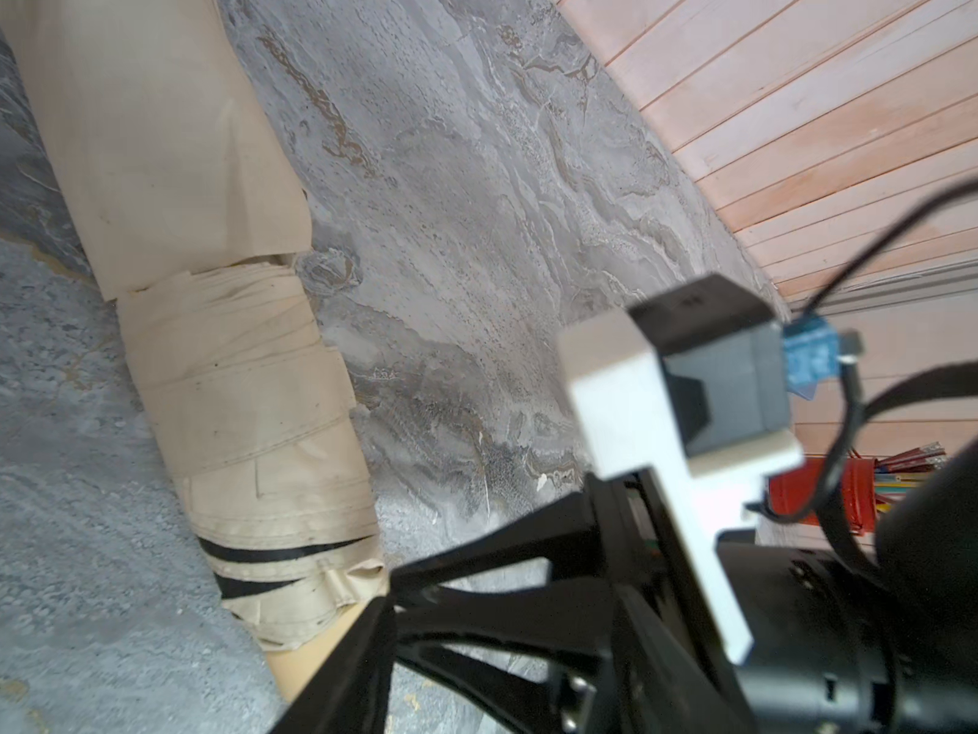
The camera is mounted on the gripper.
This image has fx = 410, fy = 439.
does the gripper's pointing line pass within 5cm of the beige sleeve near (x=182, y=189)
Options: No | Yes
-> No
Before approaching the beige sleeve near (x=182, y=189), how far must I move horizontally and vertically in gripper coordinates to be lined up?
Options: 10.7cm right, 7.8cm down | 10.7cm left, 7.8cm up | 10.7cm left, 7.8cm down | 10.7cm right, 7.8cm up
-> 10.7cm left, 7.8cm up
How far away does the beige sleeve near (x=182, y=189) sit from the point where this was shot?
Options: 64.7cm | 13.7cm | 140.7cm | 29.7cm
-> 13.7cm
